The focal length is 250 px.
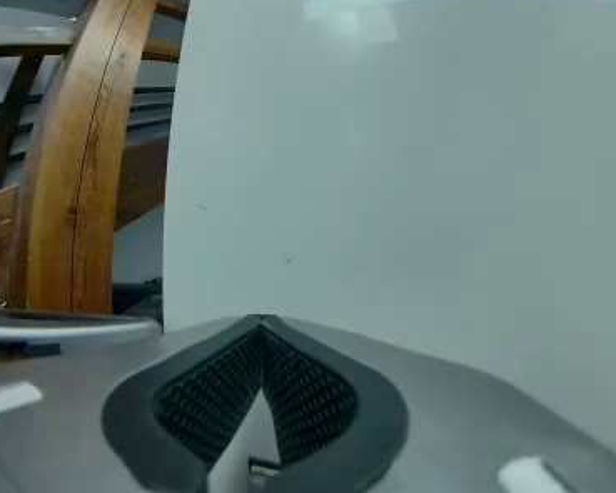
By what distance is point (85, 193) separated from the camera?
1.071 ft

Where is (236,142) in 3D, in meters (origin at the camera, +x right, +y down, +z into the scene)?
(-0.043, -0.062, 0.139)

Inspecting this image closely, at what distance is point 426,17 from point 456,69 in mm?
44

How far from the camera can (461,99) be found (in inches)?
4.30

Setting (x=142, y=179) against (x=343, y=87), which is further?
(x=142, y=179)

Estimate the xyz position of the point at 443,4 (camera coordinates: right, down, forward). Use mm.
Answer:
(94, -148, 109)

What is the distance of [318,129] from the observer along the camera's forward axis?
0.417 ft

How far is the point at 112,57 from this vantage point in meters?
0.333

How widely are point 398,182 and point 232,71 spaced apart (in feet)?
0.436

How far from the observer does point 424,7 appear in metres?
0.111

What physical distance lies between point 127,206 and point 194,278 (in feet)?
1.991

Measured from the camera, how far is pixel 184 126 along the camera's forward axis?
14.9 cm

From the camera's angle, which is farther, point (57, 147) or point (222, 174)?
point (57, 147)

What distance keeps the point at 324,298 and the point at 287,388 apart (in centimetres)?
4.5

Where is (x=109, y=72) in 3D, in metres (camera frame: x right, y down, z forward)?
(-0.397, -0.336, 0.333)

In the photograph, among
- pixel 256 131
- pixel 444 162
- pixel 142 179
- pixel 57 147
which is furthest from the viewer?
pixel 142 179

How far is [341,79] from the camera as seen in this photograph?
0.408 feet

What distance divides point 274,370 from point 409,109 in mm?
139

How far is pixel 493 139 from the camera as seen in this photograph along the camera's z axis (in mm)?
106

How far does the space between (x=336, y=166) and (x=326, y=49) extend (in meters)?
0.079

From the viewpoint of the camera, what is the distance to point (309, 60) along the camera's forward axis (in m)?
0.129

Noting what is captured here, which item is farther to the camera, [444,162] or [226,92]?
[226,92]

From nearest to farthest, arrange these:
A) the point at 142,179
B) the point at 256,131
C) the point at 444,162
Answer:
the point at 444,162
the point at 256,131
the point at 142,179
